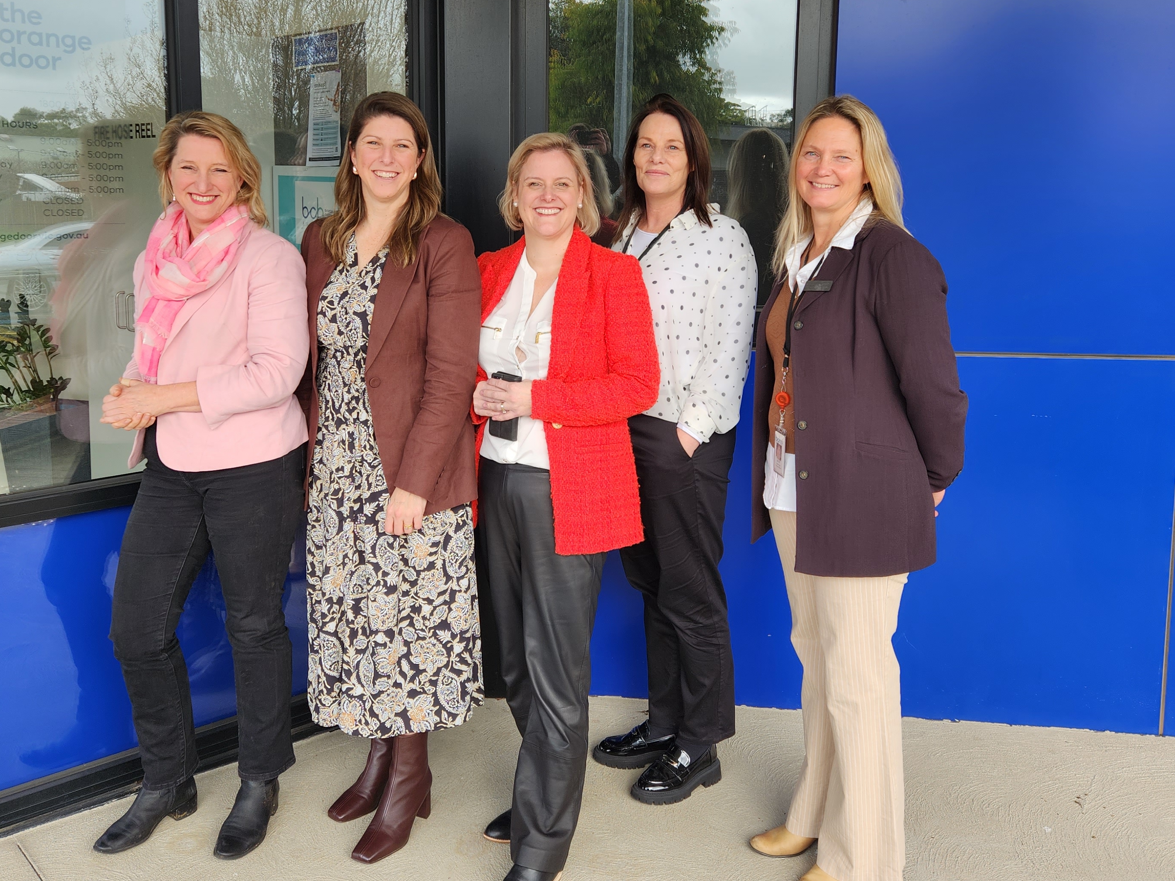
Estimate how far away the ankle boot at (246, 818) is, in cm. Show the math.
Edge pixels: (267, 779), (232, 860)
Actual size: about 20.2 cm
Size in the image = sqrt((267 - 232)^2 + (860 - 779)^2) = 88 px
Focal length: about 1140 px
Depth = focal length * actual size / size in the image = 1140 * 20.2 / 88 = 261.7 cm
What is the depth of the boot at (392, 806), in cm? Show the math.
Edge pixels: (425, 732), (379, 860)
Actual size: about 31.1 cm
Size in the image = sqrt((425 - 379)^2 + (860 - 732)^2) = 136 px
Depth = focal length * actual size / size in the image = 1140 * 31.1 / 136 = 260.7 cm
